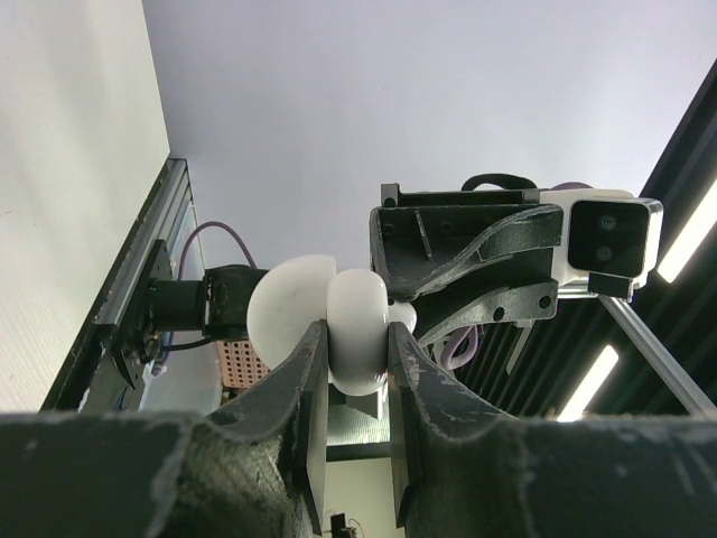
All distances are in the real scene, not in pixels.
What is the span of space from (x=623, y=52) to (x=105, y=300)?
843 millimetres

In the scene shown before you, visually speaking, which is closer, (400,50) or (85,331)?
(85,331)

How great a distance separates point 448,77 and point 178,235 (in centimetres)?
50.5

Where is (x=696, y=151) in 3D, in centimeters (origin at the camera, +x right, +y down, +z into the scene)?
(147.9, -52.0, 193.1)

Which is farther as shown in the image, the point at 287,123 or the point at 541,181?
the point at 541,181

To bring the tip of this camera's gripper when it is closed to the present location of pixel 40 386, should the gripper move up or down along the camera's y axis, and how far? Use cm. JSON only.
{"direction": "down", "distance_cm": 6.7}

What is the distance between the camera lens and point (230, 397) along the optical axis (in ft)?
3.585

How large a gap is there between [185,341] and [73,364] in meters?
0.305

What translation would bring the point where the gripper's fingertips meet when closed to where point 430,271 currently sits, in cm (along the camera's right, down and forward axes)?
(2.9, -1.8, 3.0)

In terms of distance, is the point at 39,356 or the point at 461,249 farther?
the point at 39,356

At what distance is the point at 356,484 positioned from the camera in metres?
3.974

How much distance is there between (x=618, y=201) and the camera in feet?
0.772

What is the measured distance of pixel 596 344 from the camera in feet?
8.864

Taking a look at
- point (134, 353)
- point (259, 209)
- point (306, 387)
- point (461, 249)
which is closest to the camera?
point (306, 387)

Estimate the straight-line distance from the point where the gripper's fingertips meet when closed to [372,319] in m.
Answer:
0.016

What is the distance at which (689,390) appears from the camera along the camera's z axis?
0.847 metres

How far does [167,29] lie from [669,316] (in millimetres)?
2369

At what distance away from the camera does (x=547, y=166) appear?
848mm

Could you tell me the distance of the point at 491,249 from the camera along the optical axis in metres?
0.206

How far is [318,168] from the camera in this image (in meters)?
0.790

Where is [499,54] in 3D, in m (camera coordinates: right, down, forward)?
(0.215, -0.345, 0.699)

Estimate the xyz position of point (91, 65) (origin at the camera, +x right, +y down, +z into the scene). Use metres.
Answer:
(-0.253, -0.186, 0.397)

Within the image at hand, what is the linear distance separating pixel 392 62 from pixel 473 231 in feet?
1.814

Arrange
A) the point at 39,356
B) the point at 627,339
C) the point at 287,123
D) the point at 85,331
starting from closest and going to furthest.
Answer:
the point at 39,356 → the point at 85,331 → the point at 287,123 → the point at 627,339

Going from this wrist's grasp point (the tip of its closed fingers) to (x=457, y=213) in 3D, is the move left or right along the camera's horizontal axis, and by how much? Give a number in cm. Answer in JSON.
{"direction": "right", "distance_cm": 5.0}

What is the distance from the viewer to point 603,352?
2.610 metres

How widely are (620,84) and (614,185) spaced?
0.216 m
